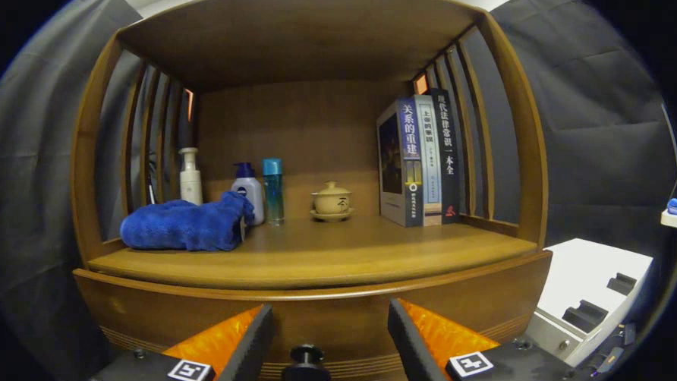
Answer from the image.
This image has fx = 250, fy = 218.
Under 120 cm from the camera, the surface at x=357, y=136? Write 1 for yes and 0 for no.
1
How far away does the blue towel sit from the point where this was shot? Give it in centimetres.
25.6
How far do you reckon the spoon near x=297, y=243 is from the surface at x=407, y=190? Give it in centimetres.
not in the image
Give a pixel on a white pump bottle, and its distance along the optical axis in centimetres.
x=190, y=175, 44.0 cm
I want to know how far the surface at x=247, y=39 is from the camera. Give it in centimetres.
32.9
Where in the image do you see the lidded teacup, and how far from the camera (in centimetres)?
x=332, y=199, 46.9 cm
